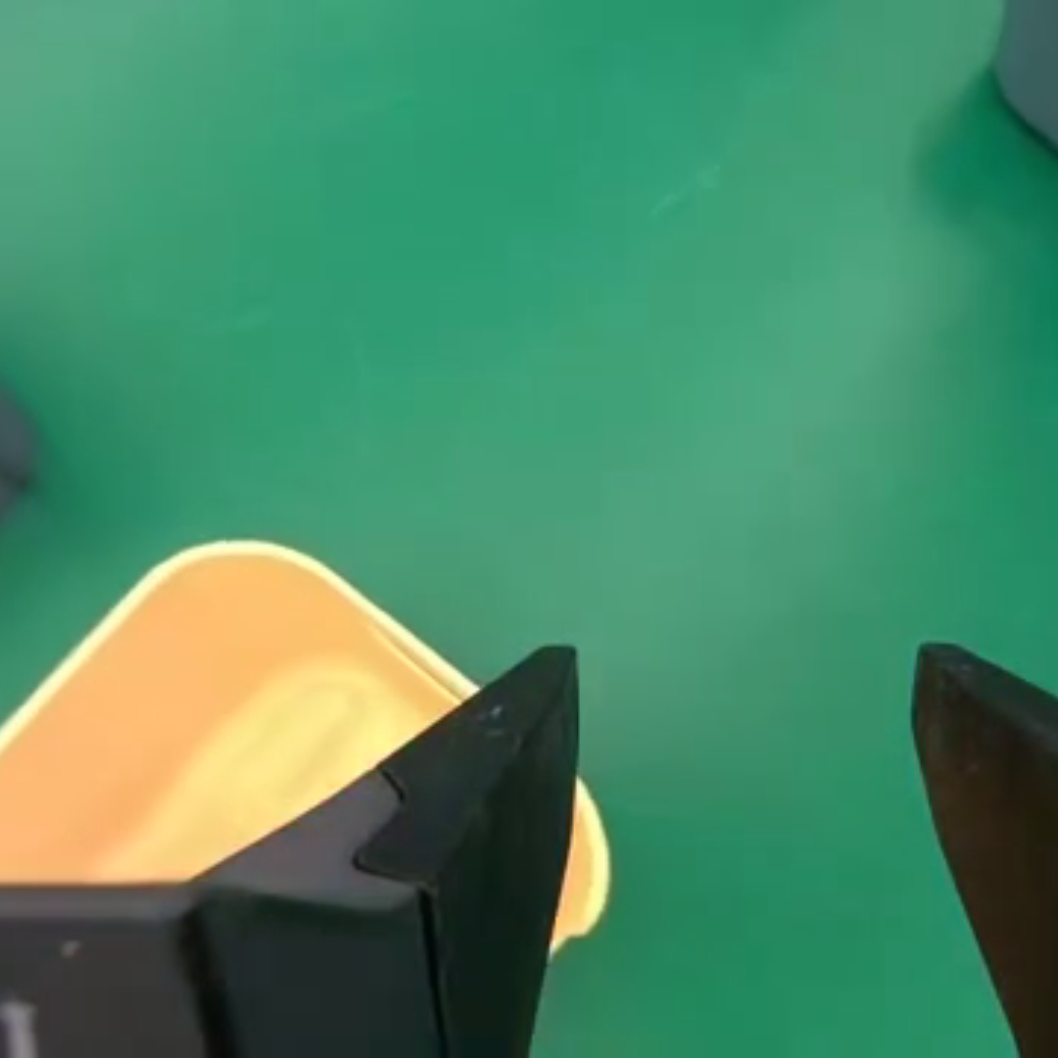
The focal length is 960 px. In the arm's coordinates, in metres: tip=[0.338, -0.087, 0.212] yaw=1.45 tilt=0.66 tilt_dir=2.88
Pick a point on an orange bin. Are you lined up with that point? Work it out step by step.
Orange bin: at (180, 733)
Where the gripper would land, going straight down: (622, 788)
Error right in the picture ~ -0.140 m
Error up in the picture ~ 0.016 m
Picture right, in the arm's axes = (cos(yaw), sin(yaw)) = (cos(1.45), sin(1.45)) = (0.121, 0.993)
Picture up, in the arm's axes = (-sin(yaw), cos(yaw)) = (-0.993, 0.121)
Move = error right * picture right + error up * picture up = -0.140 * (0.121, 0.993) + 0.016 * (-0.993, 0.121) = (-0.033, -0.137) m
Target = tip + move = (0.338, -0.087) + (-0.033, -0.137) = (0.305, -0.224) m
Length of the move = sqrt((-0.033)**2 + (-0.137)**2) = 0.141 m
Lined up (within 0.02 m)? 0.141 >= 0.02, so no
